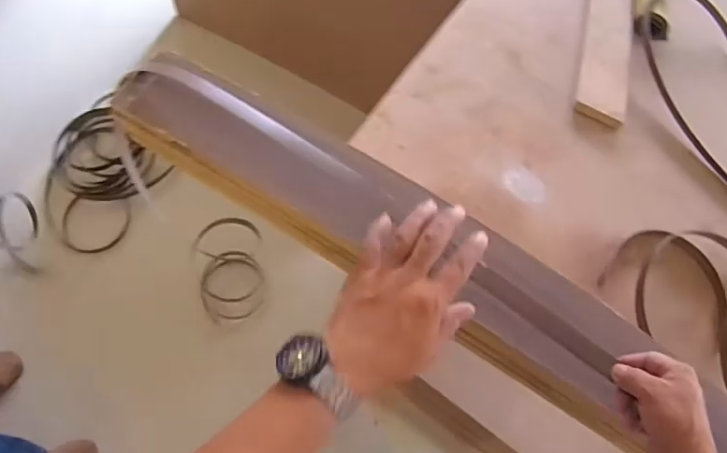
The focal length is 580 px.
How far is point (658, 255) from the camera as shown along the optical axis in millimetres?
666

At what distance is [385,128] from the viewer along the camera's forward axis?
0.723 metres

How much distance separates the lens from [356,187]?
1.914 feet

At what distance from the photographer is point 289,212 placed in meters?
0.599

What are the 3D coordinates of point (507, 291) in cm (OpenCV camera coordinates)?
(14.1, 6.1, 54.8)

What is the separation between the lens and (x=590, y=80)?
0.794 m

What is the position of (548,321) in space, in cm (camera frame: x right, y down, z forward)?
(17.8, 8.7, 53.0)

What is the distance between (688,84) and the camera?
0.832 m

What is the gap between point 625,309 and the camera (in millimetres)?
649

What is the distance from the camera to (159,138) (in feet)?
2.014

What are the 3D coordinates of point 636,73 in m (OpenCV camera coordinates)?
(0.429, -0.249, 0.815)

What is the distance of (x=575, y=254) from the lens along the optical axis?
2.213 feet
